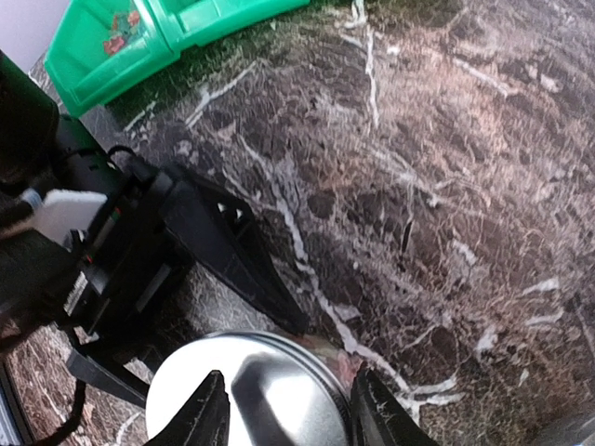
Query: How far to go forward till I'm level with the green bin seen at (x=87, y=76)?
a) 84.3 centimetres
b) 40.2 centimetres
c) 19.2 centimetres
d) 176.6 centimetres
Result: c
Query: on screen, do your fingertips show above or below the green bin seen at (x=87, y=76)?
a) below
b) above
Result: a
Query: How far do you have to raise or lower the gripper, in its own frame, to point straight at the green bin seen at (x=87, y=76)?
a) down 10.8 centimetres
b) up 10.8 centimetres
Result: b
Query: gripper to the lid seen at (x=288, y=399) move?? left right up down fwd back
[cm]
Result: Left 0.0 centimetres, down 0.3 centimetres, back 0.4 centimetres
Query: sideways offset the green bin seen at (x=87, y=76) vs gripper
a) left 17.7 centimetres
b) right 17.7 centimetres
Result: a
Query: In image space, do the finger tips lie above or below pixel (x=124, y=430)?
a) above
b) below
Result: a
